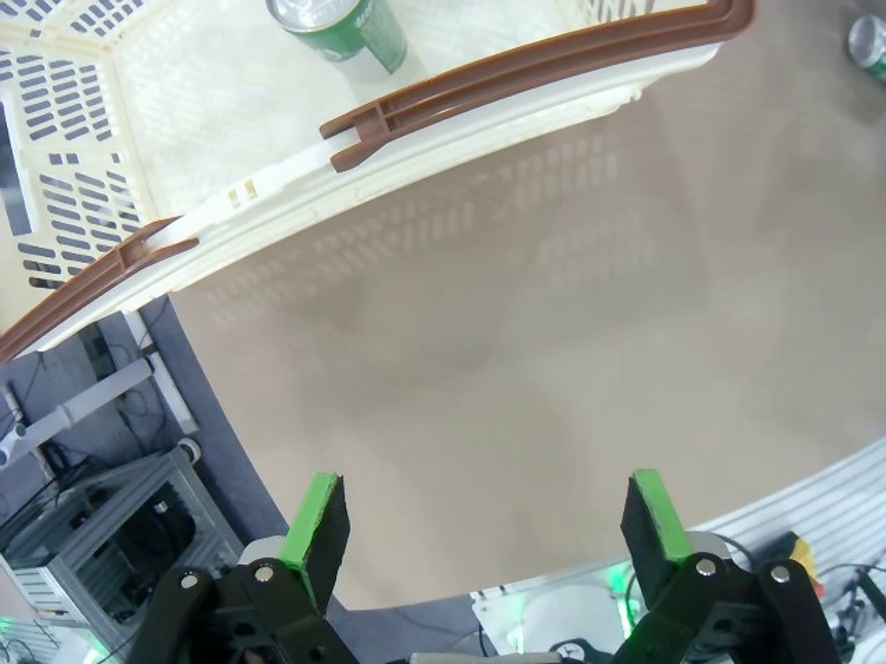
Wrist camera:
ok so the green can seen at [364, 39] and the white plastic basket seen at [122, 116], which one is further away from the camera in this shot The white plastic basket
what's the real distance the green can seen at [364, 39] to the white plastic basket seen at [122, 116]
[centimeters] About 26.0 cm
